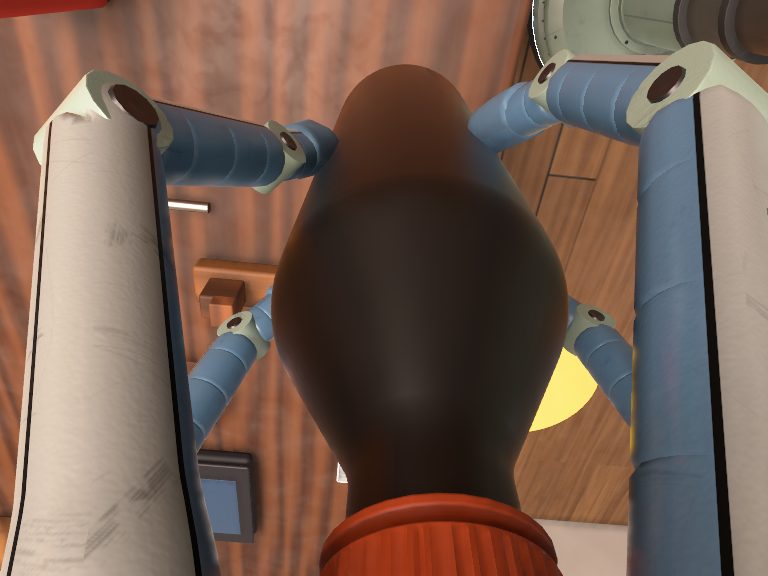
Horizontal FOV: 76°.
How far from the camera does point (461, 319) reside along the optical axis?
8.1 centimetres

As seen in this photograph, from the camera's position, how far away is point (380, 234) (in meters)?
0.090

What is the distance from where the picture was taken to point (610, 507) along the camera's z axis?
2.200 metres

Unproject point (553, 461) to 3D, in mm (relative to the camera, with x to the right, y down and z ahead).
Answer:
(707, 723, 2038)

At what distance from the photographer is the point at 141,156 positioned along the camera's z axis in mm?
66

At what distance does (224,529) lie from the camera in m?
0.801

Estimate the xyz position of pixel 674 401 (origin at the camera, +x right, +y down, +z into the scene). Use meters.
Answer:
(0.026, 0.010, 0.044)

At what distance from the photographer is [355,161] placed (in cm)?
11.8

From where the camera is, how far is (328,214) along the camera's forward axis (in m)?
0.099

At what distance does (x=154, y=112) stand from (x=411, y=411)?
0.059m

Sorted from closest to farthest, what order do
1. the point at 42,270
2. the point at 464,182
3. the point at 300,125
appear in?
the point at 42,270 → the point at 464,182 → the point at 300,125

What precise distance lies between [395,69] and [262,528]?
0.848 m

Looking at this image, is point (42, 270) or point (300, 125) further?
point (300, 125)

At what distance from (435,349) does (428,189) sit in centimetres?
3.4

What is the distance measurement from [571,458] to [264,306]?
2154mm

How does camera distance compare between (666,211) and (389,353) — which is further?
(389,353)

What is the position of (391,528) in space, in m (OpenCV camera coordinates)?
(0.001, 0.028, 0.056)

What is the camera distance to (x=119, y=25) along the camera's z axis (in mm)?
439

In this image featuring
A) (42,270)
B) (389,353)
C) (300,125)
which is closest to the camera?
(42,270)

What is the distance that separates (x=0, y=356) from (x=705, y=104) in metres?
0.818

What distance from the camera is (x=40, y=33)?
1.456 feet

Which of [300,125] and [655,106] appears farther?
[300,125]

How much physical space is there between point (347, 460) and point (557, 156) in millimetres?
1418
